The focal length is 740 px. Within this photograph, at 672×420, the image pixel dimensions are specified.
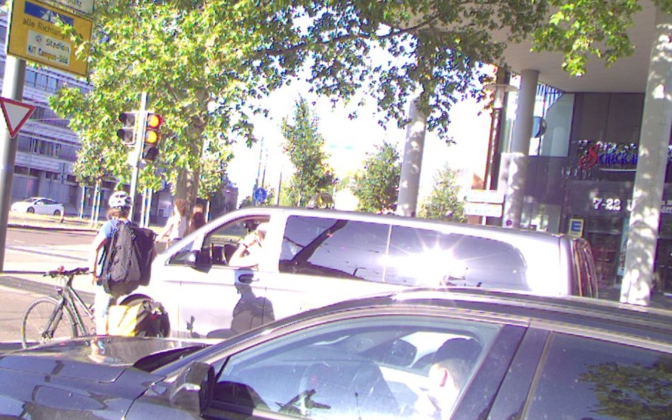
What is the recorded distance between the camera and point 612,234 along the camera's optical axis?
117 feet

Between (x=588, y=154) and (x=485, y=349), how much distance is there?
1462 inches

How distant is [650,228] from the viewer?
79.7 ft

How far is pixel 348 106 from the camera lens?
18267mm

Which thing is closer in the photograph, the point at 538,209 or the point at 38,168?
the point at 538,209

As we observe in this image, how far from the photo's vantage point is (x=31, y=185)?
75.7 meters

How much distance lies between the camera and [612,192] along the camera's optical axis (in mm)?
35806

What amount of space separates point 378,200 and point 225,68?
3270 centimetres

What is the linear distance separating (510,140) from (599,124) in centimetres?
472

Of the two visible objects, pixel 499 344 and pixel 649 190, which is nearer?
pixel 499 344

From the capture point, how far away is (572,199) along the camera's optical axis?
37189 mm

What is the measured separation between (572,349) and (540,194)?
131ft

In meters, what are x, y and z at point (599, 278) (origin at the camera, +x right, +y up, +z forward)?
(2.47, -0.64, 7.50)

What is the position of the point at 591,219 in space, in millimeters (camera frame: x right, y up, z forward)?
(11689, -462, 36621)

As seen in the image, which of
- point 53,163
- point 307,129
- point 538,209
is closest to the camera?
point 307,129

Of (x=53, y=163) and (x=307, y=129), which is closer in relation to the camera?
(x=307, y=129)

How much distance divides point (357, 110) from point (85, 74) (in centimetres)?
639

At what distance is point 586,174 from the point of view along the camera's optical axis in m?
39.9

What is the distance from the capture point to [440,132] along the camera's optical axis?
22356 millimetres

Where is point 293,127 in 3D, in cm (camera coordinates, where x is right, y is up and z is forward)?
(-230, 410, 3874)

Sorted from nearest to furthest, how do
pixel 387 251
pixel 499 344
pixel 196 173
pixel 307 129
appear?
pixel 499 344, pixel 387 251, pixel 196 173, pixel 307 129

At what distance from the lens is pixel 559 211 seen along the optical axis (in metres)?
41.6

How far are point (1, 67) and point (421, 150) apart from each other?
53655 millimetres
